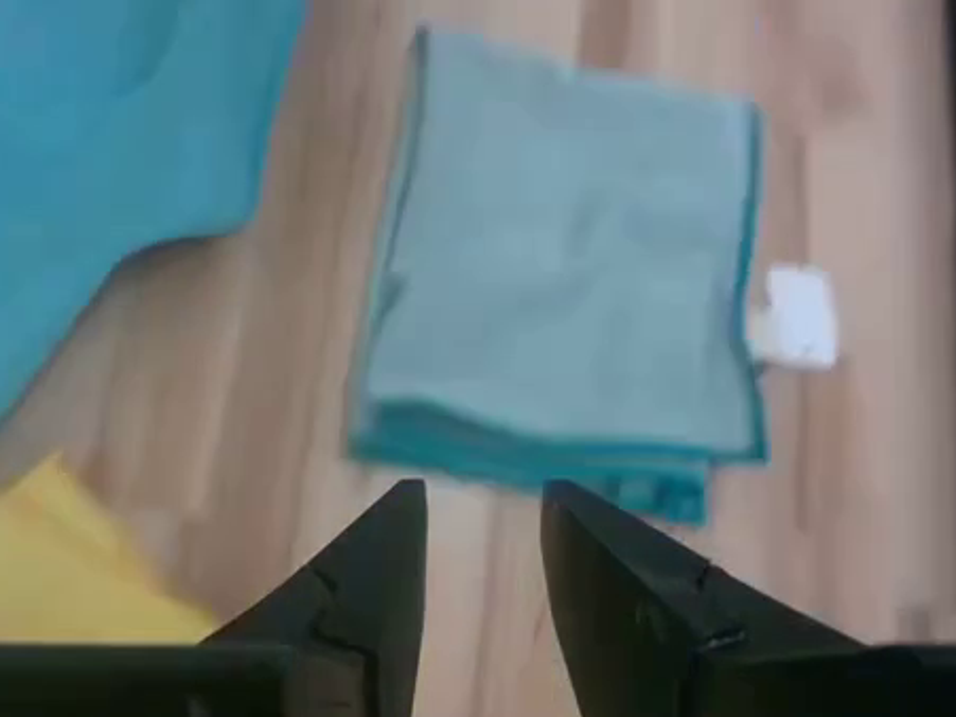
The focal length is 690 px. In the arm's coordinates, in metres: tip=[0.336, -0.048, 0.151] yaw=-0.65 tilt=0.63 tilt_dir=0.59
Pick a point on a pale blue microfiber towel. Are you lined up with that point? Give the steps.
Pale blue microfiber towel: at (554, 368)
Where the gripper would land if lowered vertically: (347, 532)
Gap right in the image: about 0.087 m
Gap up in the image: about 0.070 m
Image right, in the arm's axes = (cos(yaw), sin(yaw)) = (cos(-0.65), sin(-0.65)) = (0.796, -0.605)
Image up, in the arm's axes = (-sin(yaw), cos(yaw)) = (0.605, 0.796)
Move = gap right * image right + gap up * image up = 0.087 * (0.796, -0.605) + 0.070 * (0.605, 0.796) = (0.112, 0.003) m
Goal = tip + move = (0.336, -0.048) + (0.112, 0.003) = (0.448, -0.045) m
Distance to move = sqrt(0.112^2 + 0.003^2) = 0.112 m
Lined up (within 0.02 m)? 0.112 >= 0.02, so no
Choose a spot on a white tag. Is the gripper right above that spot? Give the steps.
White tag: at (789, 329)
Where the gripper would land if lowered vertically: (347, 532)
Gap right in the image: about 0.211 m
Gap up in the image: about 0.096 m
Image right, in the arm's axes = (cos(yaw), sin(yaw)) = (cos(-0.65), sin(-0.65)) = (0.796, -0.605)
Image up, in the arm's axes = (-sin(yaw), cos(yaw)) = (0.605, 0.796)
Move = gap right * image right + gap up * image up = 0.211 * (0.796, -0.605) + 0.096 * (0.605, 0.796) = (0.226, -0.051) m
Goal = tip + move = (0.336, -0.048) + (0.226, -0.051) = (0.562, -0.099) m
Distance to move = sqrt(0.226^2 + (-0.051)^2) = 0.232 m
Lined up (within 0.02 m)? 0.232 >= 0.02, so no
